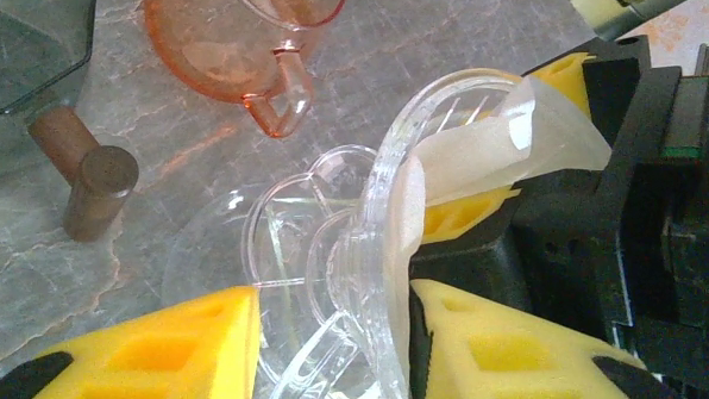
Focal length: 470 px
The fingertips will meet the white coffee filter at <509, 138> after a gripper-frame move of 48 millimeters to the right, 16 millimeters up and 44 millimeters forward.
Relative to my fingers, the wooden handle at <87, 174> is on my left.
Looking down the gripper's axis, the fingertips are behind the wooden handle at <87, 174> by 62 millimeters.
